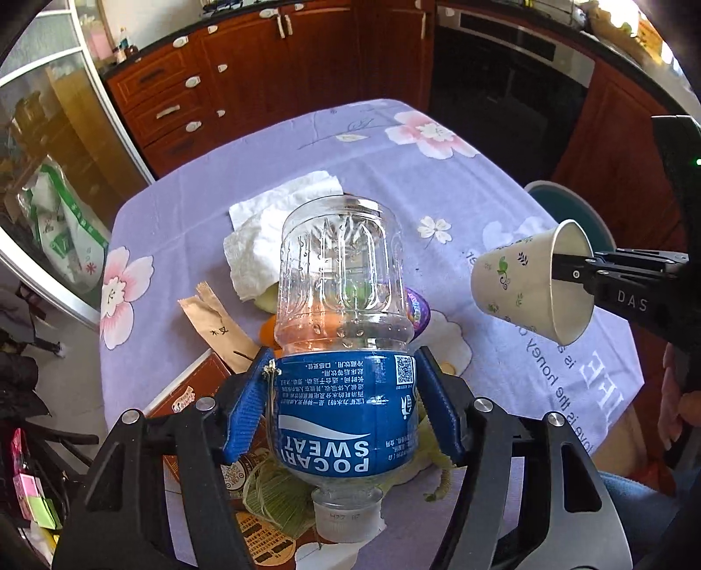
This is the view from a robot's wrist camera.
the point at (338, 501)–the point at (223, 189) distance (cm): 36.9
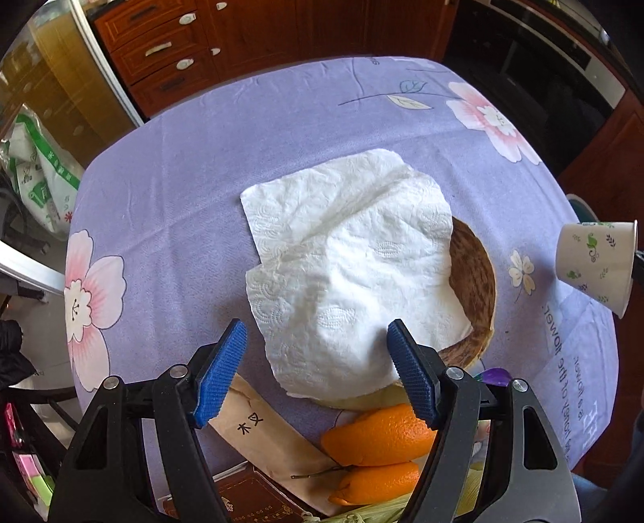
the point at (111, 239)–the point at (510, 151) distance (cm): 43.9
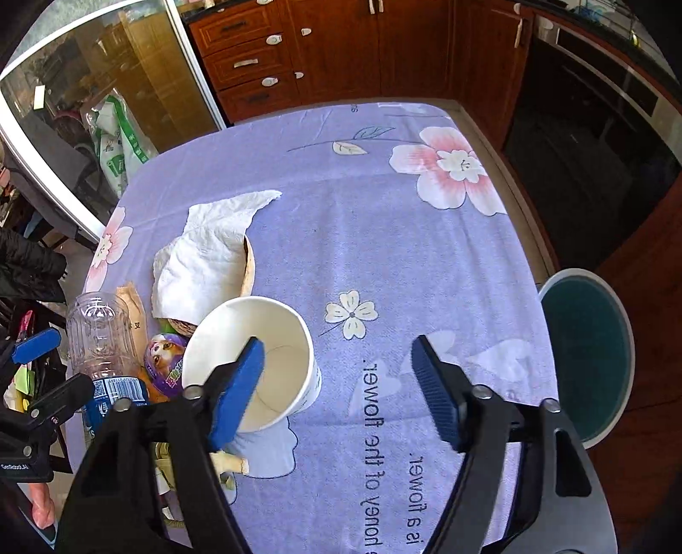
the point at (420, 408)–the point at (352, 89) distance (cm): 135.9
